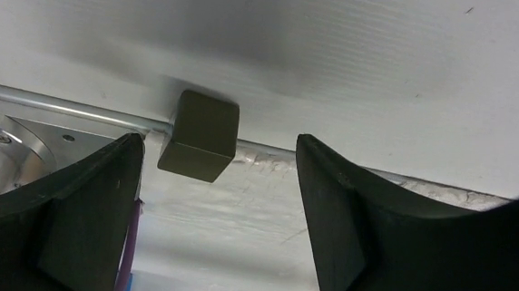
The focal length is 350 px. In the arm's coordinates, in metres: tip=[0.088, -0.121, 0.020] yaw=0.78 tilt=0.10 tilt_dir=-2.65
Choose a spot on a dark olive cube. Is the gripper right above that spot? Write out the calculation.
Dark olive cube: at (199, 150)
Spot straight below the gripper: (216, 146)
Error right in the image ≈ -0.006 m
Error up in the image ≈ 0.004 m
Image right, in the arm's axes = (cos(yaw), sin(yaw)) = (cos(0.78), sin(0.78)) = (0.711, 0.703)
Image up, in the arm's axes = (-sin(yaw), cos(yaw)) = (-0.703, 0.711)
Move = error right * image right + error up * image up = -0.006 * (0.711, 0.703) + 0.004 * (-0.703, 0.711) = (-0.007, -0.001) m
Target = tip + move = (0.088, -0.121) + (-0.007, -0.001) = (0.081, -0.122) m
Length of the move = sqrt((-0.007)^2 + (-0.001)^2) = 0.007 m
Lined up (within 0.02 m)? 0.007 < 0.02, so yes
